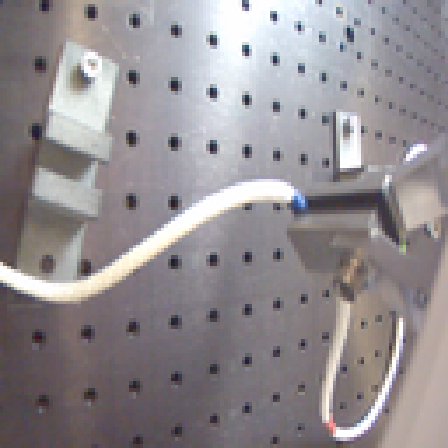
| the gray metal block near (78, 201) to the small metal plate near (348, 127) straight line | 0.205 m |
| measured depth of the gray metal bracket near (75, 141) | 0.137 m |
